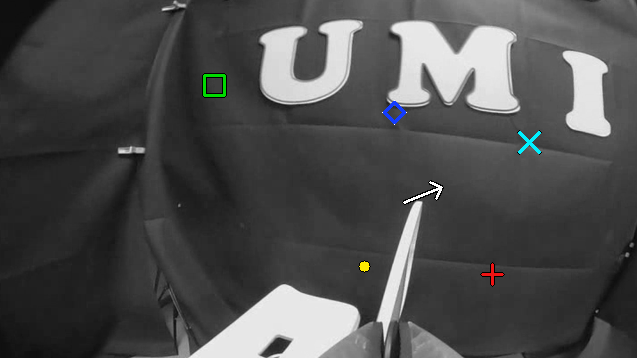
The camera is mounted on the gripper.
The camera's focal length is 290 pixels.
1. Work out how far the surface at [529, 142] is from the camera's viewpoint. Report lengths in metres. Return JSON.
{"result_m": 0.569}
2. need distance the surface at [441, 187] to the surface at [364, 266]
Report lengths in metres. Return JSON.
{"result_m": 0.323}
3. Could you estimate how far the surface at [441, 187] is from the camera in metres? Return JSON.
{"result_m": 0.657}
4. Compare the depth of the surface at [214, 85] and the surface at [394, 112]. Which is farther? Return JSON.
{"result": "surface at [214, 85]"}
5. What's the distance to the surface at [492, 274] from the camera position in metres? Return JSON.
{"result_m": 0.623}
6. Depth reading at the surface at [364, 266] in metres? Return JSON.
{"result_m": 0.755}
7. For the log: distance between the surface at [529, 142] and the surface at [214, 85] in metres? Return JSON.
{"result_m": 0.953}
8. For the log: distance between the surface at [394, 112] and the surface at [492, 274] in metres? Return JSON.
{"result_m": 0.550}
